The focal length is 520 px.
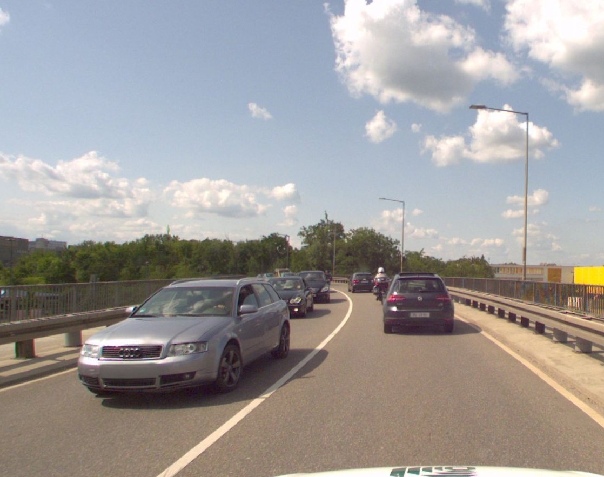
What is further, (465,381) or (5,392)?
(5,392)

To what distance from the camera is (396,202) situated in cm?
5223

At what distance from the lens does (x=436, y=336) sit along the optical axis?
11717mm

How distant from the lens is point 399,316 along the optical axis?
11.5m

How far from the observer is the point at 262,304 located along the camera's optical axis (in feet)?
29.1

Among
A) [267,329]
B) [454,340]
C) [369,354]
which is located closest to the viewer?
[267,329]

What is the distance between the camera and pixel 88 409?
672 cm

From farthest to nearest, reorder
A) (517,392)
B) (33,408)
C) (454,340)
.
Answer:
1. (454,340)
2. (33,408)
3. (517,392)

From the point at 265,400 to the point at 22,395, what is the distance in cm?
333

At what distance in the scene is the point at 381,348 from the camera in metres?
10.3

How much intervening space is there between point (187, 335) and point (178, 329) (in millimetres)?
215

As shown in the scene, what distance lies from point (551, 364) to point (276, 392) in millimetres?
4090

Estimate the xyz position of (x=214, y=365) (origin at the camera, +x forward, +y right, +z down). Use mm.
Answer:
(6850, -998, 1553)

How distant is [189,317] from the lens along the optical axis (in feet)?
25.1

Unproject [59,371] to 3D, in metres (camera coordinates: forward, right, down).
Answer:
(9.57, -3.75, 2.14)

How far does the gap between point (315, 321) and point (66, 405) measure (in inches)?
408

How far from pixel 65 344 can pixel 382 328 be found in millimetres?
7085

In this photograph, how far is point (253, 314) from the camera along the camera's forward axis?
813cm

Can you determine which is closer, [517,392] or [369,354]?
[517,392]

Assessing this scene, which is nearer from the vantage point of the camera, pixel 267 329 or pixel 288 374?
pixel 288 374

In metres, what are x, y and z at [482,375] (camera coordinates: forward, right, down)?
(7.19, 2.65, 1.96)

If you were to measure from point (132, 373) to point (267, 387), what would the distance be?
1.68 meters

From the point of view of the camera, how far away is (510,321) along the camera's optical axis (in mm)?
13205
